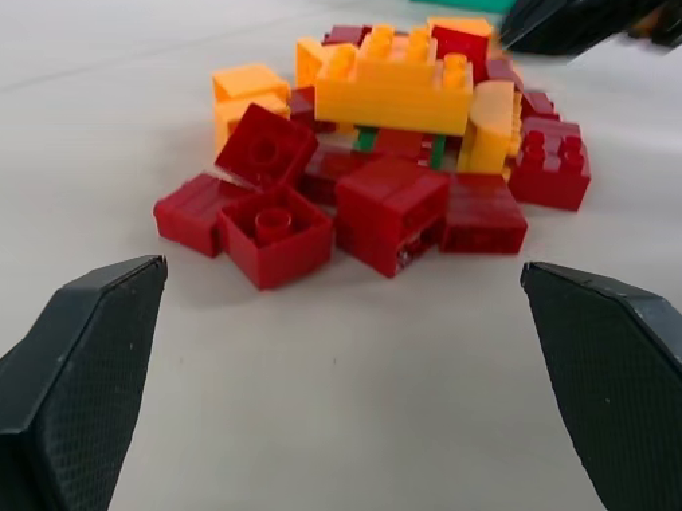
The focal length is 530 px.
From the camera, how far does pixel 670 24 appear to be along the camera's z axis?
0.194 m

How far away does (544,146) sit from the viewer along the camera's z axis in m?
0.227

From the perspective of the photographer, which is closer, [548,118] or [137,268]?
[137,268]

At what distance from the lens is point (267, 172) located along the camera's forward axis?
0.634 feet

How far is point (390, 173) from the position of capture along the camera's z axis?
0.183 meters

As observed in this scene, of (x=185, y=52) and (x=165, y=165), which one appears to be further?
(x=185, y=52)

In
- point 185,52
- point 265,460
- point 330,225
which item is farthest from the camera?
point 185,52

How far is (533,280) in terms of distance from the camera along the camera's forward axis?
0.333ft

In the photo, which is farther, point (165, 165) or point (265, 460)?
point (165, 165)

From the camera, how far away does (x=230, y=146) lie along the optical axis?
196mm

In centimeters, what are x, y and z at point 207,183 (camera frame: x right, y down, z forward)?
(-5.1, -2.8, 20.1)

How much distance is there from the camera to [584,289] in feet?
0.279

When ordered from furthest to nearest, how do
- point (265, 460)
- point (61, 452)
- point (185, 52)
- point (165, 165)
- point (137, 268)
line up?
point (185, 52) > point (165, 165) > point (265, 460) > point (137, 268) > point (61, 452)

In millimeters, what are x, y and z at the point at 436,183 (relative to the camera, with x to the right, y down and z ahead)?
(32, -24, 179)

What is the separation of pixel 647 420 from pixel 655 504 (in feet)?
0.033

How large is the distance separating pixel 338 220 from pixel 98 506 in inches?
5.14

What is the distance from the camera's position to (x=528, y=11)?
21.1 cm

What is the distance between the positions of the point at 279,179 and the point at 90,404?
0.445 feet

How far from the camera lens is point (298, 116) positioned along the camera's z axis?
9.56 inches

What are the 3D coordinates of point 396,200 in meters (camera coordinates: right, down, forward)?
(0.017, -0.018, 0.169)

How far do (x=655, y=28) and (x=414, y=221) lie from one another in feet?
0.396

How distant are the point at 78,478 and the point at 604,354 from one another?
2.85 inches

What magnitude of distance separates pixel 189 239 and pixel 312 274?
0.149 feet
